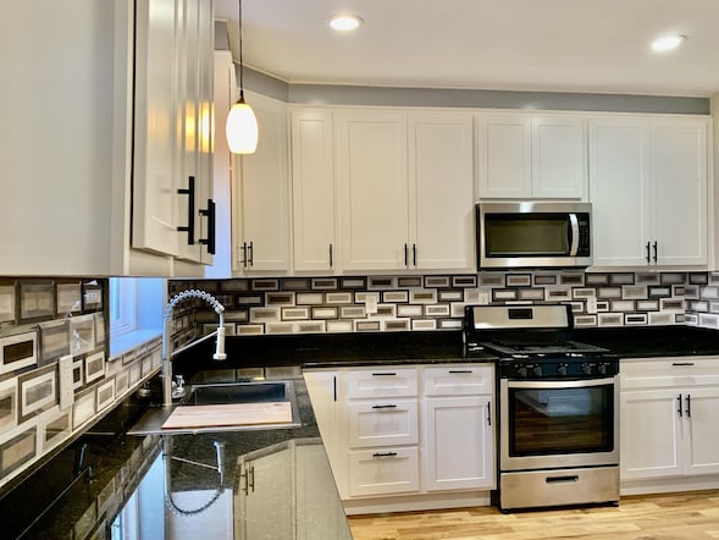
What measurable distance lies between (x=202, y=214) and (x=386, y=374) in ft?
6.16

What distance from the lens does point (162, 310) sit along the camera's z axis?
213cm

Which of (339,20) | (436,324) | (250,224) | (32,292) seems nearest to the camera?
(32,292)

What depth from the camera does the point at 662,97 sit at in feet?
11.2

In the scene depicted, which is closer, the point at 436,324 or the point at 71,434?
the point at 71,434

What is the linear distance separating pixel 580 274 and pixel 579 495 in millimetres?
1435

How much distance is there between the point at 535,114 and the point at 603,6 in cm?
102

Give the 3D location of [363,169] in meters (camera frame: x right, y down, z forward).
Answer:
(0.02, -0.61, 3.11)

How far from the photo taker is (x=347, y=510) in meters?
2.89

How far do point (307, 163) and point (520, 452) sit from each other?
6.77 feet

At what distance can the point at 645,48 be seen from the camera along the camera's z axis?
2701mm

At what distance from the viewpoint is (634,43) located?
2.64 meters

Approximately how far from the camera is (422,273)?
320 cm

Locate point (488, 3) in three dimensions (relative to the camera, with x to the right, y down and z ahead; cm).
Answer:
(56, -115, 222)

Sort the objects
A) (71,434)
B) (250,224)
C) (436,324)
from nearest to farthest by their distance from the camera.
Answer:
(71,434), (250,224), (436,324)

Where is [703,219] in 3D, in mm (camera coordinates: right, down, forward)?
(2265, -334, 3406)

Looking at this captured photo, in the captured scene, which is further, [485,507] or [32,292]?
[485,507]

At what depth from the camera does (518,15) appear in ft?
7.65

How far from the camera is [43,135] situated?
0.64 m

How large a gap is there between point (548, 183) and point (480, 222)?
0.55 meters

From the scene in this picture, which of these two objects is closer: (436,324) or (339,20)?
(339,20)

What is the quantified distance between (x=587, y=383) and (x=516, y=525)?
0.87 metres

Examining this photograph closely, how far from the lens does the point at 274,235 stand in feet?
9.60
